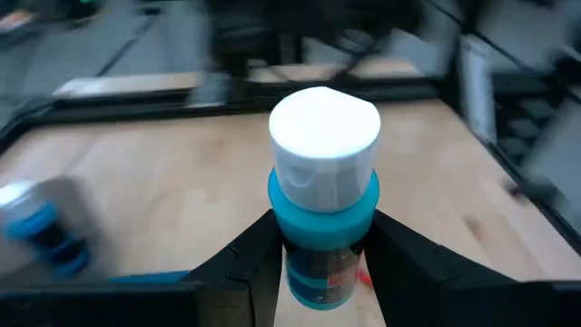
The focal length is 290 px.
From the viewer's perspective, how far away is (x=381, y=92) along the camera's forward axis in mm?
510

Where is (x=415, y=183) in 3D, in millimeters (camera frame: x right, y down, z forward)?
(155, 21, 371)

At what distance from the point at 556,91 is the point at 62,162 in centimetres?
81.0

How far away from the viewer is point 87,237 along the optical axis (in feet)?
1.060

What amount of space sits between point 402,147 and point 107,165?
0.425 meters

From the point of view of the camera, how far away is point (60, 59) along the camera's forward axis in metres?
2.927

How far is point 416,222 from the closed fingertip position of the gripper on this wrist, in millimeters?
258

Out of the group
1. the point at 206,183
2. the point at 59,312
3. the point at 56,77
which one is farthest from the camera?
the point at 56,77

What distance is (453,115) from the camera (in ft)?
1.568

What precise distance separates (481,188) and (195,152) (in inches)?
15.25

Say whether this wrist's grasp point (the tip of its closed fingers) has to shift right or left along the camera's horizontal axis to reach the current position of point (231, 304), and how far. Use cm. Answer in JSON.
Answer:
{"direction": "left", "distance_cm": 2.1}

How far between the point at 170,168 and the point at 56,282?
0.177m

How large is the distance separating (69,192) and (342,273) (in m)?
0.306

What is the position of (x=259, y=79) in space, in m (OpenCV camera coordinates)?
(-0.063, -0.162, 0.545)

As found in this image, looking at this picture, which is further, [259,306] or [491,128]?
[491,128]

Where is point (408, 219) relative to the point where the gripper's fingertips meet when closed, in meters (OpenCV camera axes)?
(0.120, 0.040, 0.223)

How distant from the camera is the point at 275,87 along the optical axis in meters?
0.519

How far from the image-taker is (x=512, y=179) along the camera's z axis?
369 mm

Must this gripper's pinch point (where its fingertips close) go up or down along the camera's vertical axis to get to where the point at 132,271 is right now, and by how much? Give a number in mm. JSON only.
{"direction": "down", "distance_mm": 87}

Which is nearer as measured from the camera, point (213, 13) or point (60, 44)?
point (213, 13)

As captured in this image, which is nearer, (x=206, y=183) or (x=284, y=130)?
(x=284, y=130)

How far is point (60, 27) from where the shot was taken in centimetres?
368.4

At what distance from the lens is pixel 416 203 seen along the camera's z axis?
0.349 meters

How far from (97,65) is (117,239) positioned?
124.07 inches

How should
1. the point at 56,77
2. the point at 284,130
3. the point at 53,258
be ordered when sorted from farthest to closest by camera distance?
the point at 56,77 > the point at 53,258 > the point at 284,130

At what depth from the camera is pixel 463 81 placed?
47.5 centimetres

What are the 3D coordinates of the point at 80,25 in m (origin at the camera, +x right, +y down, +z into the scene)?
(-2.755, -1.828, 3.769)
